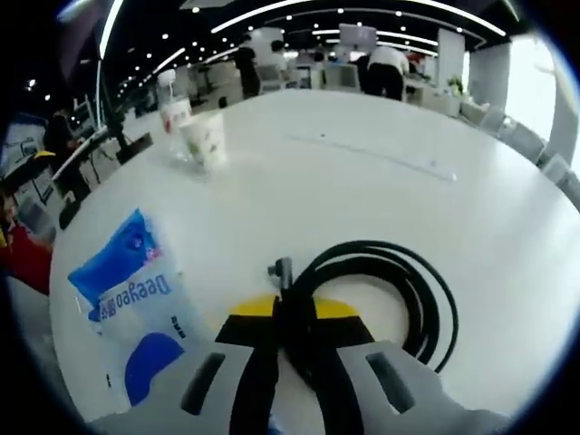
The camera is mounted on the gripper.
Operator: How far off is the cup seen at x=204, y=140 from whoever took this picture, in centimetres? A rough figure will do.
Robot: The camera is 23 centimetres from the cup seen at x=204, y=140.
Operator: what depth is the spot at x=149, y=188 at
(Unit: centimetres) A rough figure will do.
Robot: Roughly 26 centimetres.
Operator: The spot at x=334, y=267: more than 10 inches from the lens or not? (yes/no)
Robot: No.
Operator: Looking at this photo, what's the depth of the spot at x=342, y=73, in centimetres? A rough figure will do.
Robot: Depth: 177 centimetres.
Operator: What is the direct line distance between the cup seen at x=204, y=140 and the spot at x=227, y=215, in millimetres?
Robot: Approximately 122 millimetres.
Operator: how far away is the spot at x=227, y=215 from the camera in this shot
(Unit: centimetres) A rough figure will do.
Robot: Estimated at 19 centimetres.
